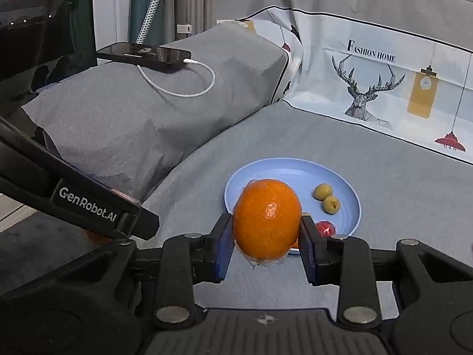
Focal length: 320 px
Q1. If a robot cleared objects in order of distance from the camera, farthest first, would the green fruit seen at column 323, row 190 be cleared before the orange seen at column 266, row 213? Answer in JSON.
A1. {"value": "yes"}

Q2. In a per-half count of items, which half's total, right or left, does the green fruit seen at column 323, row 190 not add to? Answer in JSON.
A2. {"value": "left"}

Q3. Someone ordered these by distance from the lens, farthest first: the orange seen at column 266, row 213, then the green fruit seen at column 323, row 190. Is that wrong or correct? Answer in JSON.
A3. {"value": "wrong"}

